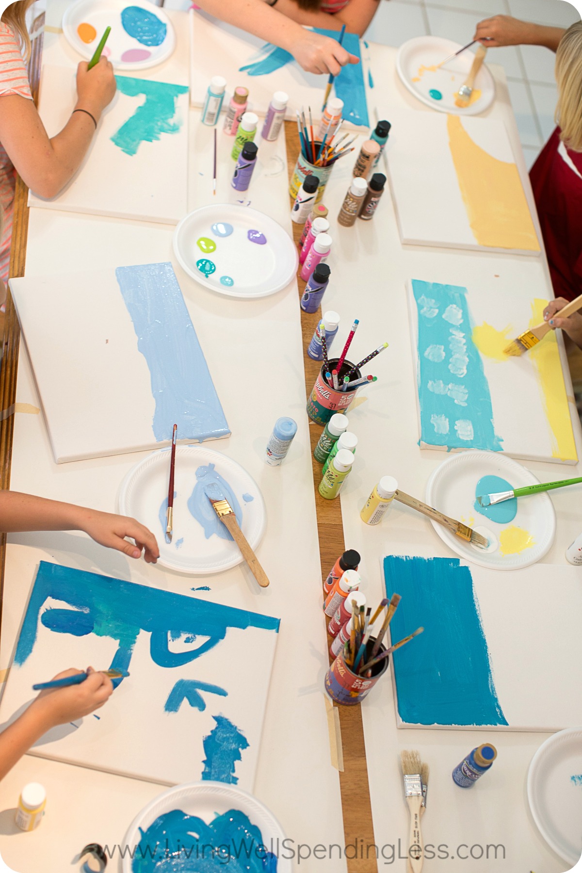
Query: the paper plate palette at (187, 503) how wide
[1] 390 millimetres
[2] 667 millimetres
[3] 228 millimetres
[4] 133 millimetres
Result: 3
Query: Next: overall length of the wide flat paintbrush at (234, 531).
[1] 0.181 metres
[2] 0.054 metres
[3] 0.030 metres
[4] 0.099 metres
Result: 1
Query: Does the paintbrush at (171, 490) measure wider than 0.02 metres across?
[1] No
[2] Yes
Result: 1
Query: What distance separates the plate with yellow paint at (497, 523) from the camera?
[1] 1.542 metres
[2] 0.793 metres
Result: 1
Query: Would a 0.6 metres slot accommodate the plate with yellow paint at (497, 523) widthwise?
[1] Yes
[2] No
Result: 1
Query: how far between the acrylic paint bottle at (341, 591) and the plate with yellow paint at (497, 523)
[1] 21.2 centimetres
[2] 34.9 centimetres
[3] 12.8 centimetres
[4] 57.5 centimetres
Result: 2
